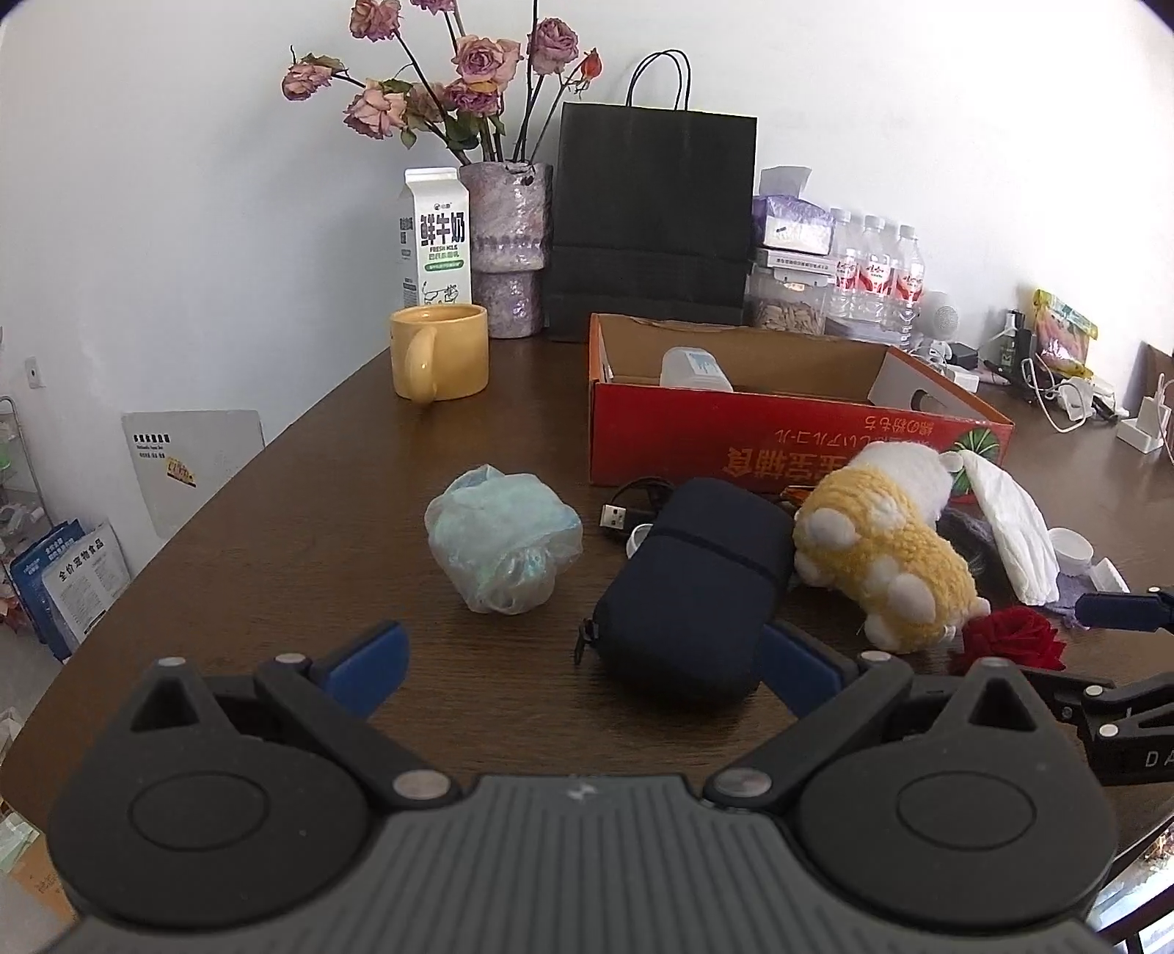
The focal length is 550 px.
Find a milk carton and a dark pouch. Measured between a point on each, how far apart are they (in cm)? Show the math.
Milk carton: at (434, 200), depth: about 57.2 cm
Dark pouch: at (674, 627), depth: about 20.2 cm
Offset in the image plane: about 45.1 cm
Depth offset = 57.2 - 20.2 = 37.0 cm
Total distance = sqrt(offset in the image plane^2 + depth offset^2) = sqrt(45.1^2 + 37.0^2) = 58.3 cm
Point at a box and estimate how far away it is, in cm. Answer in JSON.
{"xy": [808, 402], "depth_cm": 32.0}
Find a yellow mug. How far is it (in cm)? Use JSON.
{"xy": [438, 343], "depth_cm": 46.2}
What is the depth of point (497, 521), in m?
0.225
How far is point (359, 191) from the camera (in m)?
0.711
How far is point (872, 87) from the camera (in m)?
0.592
